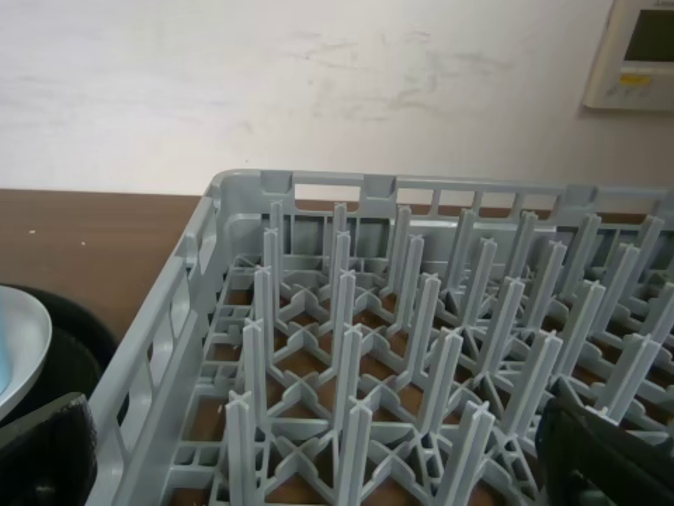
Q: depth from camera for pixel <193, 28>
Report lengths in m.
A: 0.520 meters
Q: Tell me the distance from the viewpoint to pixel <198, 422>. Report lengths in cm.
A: 29.2 centimeters
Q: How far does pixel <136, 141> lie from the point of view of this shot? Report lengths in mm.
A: 582 millimeters
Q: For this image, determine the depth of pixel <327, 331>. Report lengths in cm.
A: 36.5 centimeters
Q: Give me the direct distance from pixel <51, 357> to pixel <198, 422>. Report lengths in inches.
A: 5.4 inches
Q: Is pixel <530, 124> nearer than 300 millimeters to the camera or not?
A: no
